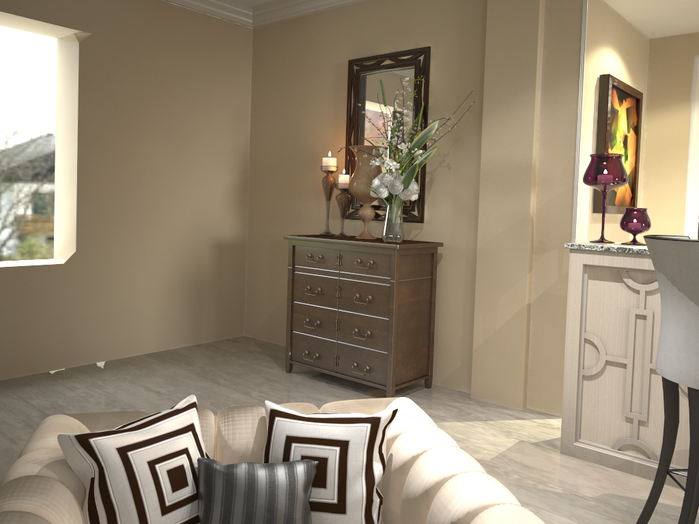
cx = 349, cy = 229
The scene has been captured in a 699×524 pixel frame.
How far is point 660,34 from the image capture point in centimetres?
358

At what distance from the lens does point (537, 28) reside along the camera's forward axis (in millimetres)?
2950

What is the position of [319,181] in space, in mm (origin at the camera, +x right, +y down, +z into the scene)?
(-196, -320, 3986)

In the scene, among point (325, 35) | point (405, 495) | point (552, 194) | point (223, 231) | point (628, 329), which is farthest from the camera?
point (223, 231)

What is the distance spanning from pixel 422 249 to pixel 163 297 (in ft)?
5.92

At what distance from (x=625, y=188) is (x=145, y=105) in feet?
9.49

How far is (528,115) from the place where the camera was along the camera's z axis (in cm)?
298

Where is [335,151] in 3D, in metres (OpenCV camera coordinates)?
(-0.09, -0.50, 3.89)

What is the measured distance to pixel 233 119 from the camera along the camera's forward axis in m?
4.32

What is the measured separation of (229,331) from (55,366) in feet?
4.05

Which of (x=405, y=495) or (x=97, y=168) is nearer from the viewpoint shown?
(x=405, y=495)

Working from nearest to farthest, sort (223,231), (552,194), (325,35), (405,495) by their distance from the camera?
(405,495) → (552,194) → (325,35) → (223,231)

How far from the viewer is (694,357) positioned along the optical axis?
165cm

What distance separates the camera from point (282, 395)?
314cm

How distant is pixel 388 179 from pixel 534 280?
0.89 meters

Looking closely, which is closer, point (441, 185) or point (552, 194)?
point (552, 194)

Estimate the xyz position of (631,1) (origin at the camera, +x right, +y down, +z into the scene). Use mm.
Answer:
(1411, -1146, 3029)

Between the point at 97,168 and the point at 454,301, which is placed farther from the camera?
the point at 97,168

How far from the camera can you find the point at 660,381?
2283 mm

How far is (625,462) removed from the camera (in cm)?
234

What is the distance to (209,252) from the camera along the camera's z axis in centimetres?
422

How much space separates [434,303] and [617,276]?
1.13m

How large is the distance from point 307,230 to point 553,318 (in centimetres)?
174
